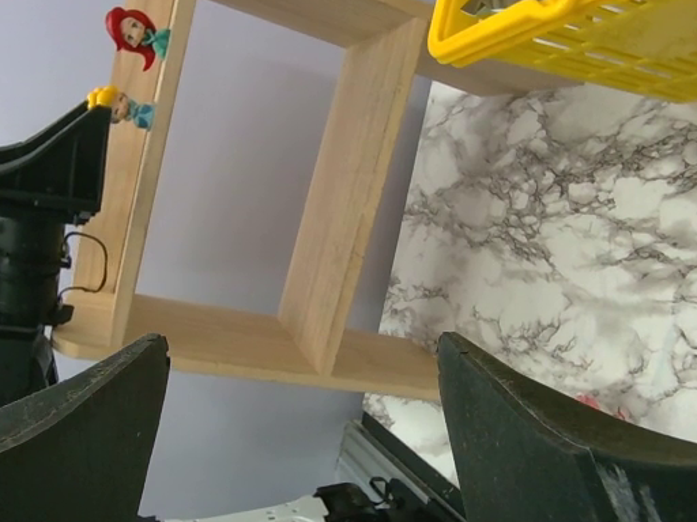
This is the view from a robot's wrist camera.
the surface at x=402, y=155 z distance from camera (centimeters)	96.3
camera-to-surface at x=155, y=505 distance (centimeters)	84.0
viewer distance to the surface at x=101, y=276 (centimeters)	61.6
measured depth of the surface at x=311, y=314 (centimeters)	61.9
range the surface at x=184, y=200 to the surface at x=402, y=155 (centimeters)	39.0
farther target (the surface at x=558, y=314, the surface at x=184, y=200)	surface at x=184, y=200
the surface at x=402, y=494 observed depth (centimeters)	74.1
